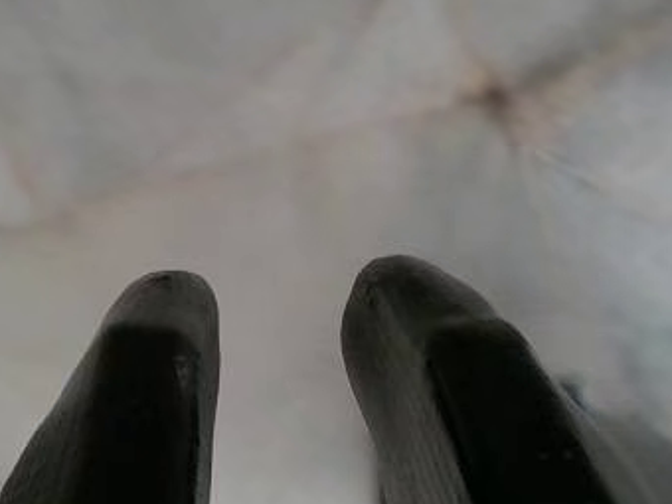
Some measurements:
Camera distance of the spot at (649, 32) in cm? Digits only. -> 67.6
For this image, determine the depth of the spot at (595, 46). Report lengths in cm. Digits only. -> 67.4
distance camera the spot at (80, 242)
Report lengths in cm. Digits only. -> 65.4
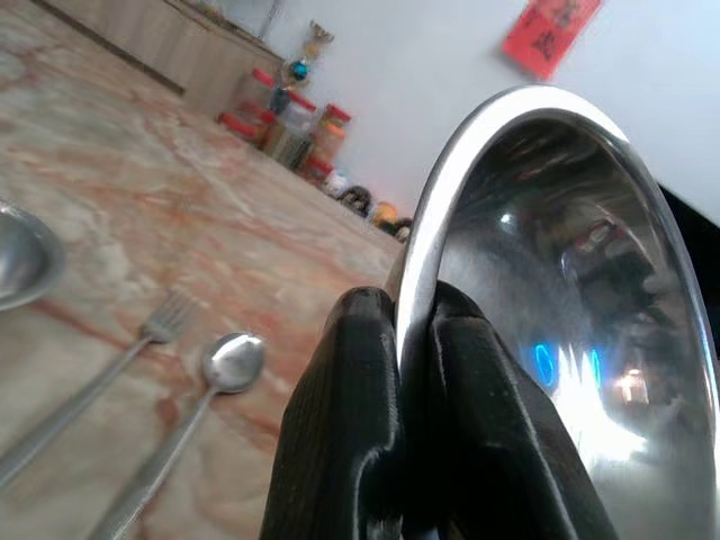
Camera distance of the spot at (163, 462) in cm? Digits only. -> 24.1
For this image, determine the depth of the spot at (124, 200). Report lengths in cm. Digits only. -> 45.8
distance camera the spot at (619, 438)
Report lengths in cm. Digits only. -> 18.3
